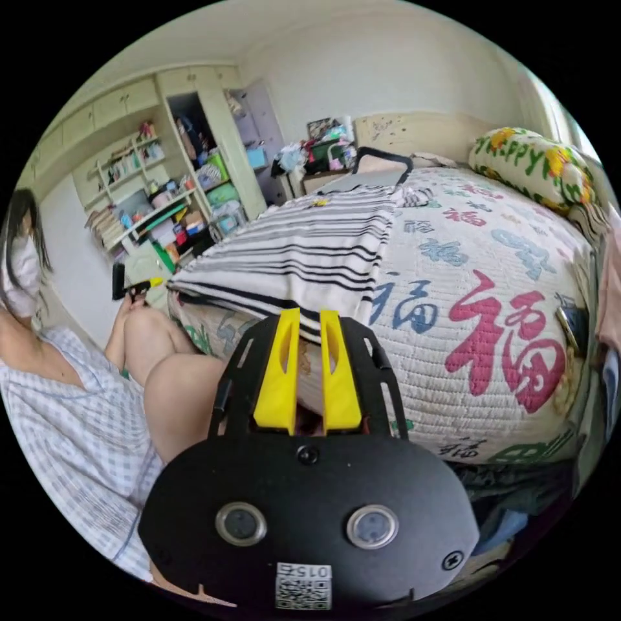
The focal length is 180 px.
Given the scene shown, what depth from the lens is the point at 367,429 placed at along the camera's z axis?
5.5 cm

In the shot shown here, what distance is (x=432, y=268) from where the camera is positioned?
275mm

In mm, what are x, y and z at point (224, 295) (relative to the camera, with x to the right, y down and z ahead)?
(-186, -39, 376)

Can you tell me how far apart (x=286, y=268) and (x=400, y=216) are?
0.37m

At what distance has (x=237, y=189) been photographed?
2.21m

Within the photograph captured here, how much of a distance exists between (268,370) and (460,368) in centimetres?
22.3

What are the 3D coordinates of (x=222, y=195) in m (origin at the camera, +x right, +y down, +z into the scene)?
(-1.251, -1.729, 2.162)

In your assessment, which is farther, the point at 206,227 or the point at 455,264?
the point at 206,227

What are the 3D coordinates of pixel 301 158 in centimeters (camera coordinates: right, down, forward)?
(-9.5, -201.0, 186.8)

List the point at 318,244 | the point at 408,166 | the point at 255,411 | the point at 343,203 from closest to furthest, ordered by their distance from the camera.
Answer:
the point at 255,411 → the point at 318,244 → the point at 343,203 → the point at 408,166

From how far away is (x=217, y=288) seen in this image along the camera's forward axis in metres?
0.41

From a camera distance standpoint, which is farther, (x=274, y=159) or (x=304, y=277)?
(x=274, y=159)

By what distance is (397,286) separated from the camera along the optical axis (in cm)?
26.9

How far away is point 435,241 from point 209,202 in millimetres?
2852

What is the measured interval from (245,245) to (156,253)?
2.07m

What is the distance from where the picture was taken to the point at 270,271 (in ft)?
1.23

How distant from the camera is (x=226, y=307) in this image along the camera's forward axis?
35.3 centimetres

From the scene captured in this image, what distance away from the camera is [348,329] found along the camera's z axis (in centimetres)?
9.9

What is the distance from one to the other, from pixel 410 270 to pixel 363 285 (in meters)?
0.10

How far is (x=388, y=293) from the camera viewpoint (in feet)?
0.87

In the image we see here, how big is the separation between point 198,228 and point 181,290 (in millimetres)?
2192

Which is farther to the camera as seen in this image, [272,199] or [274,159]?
[272,199]

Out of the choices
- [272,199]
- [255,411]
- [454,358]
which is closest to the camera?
[255,411]
